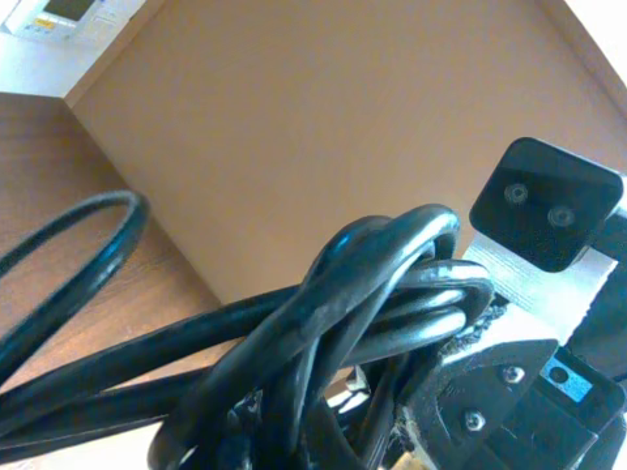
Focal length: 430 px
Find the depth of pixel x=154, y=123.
approx. 0.844 m

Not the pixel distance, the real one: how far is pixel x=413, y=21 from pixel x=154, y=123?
approx. 0.521 m

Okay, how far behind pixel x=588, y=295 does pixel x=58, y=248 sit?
approx. 0.458 m

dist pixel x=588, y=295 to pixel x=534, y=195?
approx. 0.042 m

